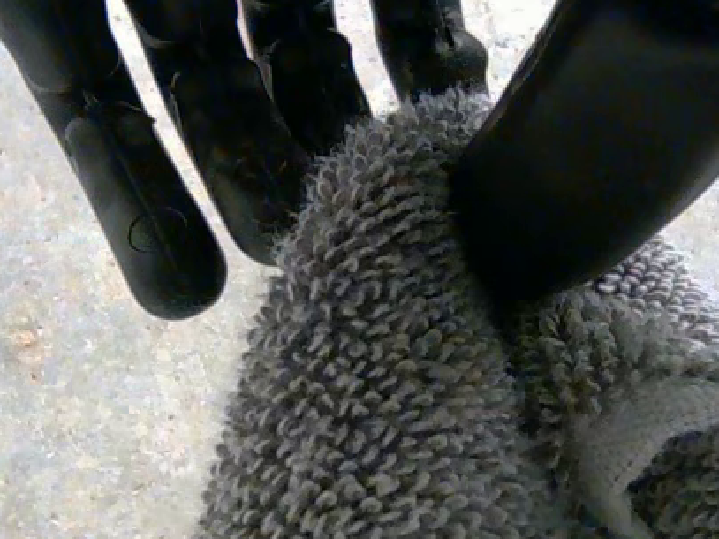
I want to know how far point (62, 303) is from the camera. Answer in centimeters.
~63.3 cm.
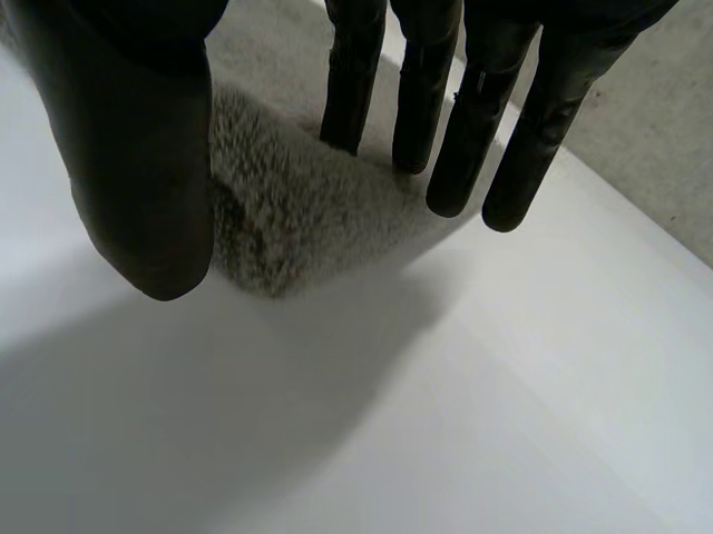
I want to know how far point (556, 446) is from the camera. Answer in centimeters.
~17.0 cm.
